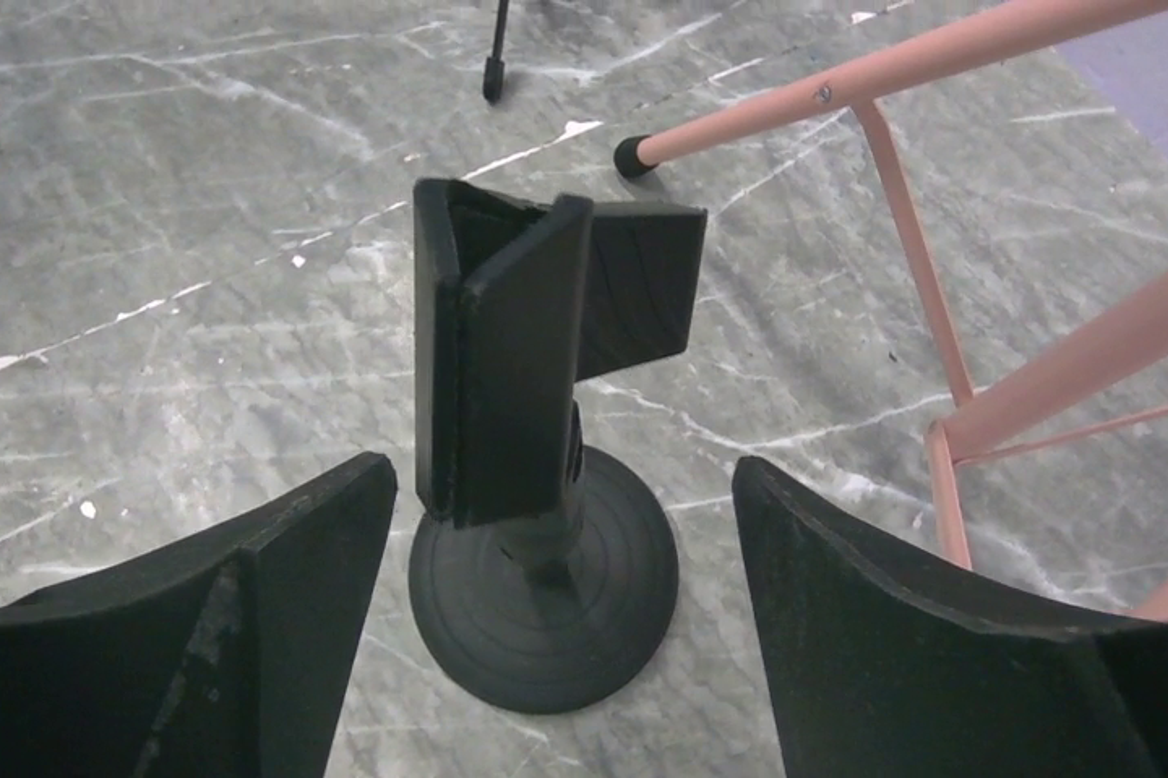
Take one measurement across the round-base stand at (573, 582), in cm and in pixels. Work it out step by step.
True size ≈ 10.6 cm
Edges: (428, 646), (673, 538)
Size in the image = √((673 - 428)² + (646 - 538)²) = 268 px
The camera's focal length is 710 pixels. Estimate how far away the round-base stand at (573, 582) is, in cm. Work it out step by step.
Distance = focal length × true size / size in the image = 710 × 10.6 / 268 = 28.1 cm
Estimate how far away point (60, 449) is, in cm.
30.6
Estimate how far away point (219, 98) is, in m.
0.383
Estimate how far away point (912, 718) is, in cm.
6.8
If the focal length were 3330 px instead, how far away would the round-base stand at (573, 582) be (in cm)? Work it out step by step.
Distance = focal length × true size / size in the image = 3330 × 10.6 / 268 = 131.7 cm
